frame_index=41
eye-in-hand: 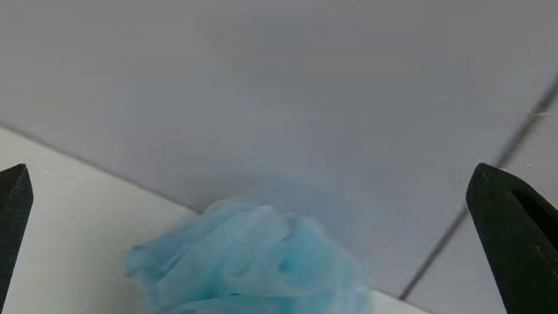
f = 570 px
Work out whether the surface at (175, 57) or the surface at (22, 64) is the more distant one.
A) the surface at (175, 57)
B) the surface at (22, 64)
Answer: B)
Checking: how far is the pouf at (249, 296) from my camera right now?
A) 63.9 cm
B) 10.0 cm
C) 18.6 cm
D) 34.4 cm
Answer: D)
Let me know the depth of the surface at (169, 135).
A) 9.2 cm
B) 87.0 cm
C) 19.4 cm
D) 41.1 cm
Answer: D)
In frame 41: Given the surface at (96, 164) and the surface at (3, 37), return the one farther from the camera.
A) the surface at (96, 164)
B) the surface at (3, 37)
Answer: A)
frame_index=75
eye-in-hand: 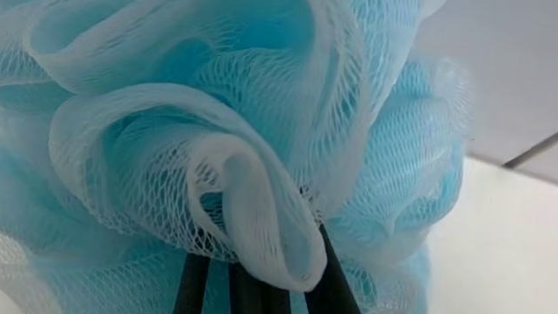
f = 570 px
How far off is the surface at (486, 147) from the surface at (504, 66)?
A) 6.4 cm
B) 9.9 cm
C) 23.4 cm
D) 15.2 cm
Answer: A)
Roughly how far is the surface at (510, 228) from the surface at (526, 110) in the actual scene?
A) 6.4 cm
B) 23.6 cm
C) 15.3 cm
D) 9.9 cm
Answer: A)
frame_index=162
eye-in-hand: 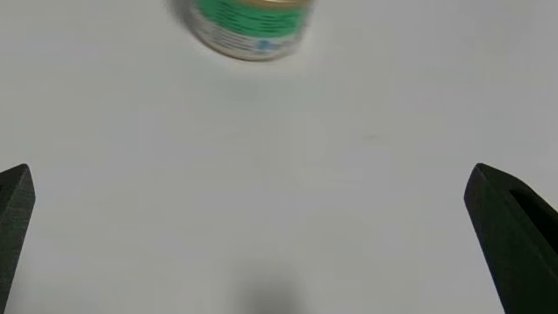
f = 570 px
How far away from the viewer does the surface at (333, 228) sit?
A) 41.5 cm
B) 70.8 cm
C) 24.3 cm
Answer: C)
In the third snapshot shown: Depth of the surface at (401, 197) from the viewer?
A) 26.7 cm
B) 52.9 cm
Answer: A)
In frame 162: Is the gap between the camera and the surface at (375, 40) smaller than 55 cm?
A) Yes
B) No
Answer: A)
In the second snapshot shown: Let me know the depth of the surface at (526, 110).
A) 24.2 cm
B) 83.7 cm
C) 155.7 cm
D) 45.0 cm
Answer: A)
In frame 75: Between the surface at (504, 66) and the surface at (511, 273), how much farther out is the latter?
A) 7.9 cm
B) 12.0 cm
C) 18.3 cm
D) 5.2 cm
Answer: D)
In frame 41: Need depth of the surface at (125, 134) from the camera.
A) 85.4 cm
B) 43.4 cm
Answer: B)
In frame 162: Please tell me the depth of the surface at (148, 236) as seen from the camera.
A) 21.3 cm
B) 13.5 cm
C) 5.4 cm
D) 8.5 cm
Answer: A)
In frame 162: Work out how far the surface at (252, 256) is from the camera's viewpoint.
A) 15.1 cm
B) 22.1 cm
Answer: B)
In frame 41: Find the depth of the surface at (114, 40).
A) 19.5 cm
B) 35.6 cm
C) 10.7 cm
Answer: B)
